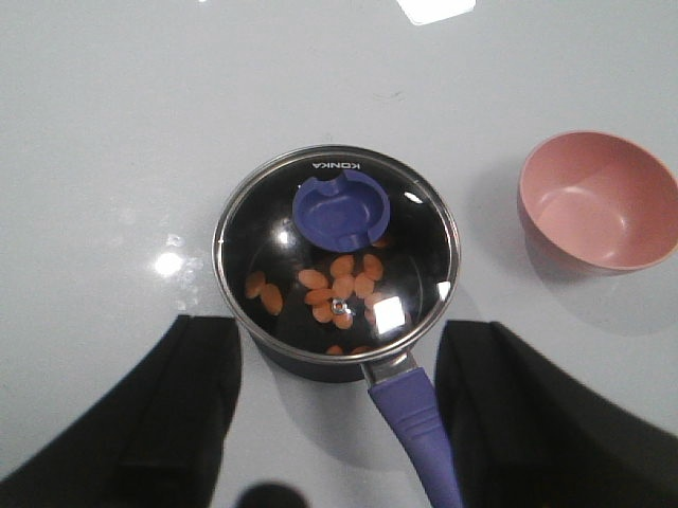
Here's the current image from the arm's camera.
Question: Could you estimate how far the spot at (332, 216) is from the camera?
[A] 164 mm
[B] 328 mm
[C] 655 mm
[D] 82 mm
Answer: B

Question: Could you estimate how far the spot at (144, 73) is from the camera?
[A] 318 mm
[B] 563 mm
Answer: B

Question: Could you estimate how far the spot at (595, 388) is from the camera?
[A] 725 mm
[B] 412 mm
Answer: B

